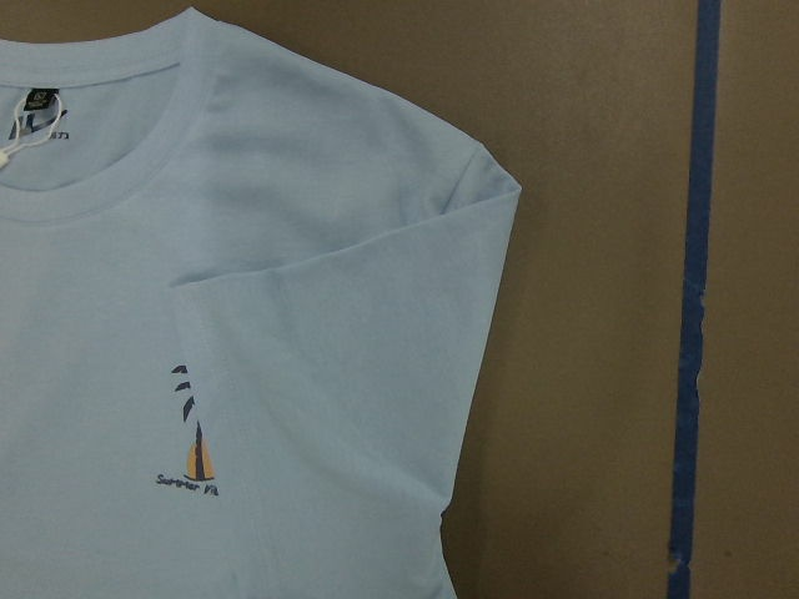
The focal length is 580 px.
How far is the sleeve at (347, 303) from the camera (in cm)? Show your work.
Actual size ≈ 13.7 cm
Edge pixels: (222, 275), (486, 335)
Size in the image = sqrt((486 - 222)^2 + (335 - 275)^2) = 271 px
Depth = focal length * actual size / size in the image = 580 * 13.7 / 271 = 29.3 cm
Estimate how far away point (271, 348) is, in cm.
29.3
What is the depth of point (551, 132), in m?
0.278
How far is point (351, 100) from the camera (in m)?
0.287
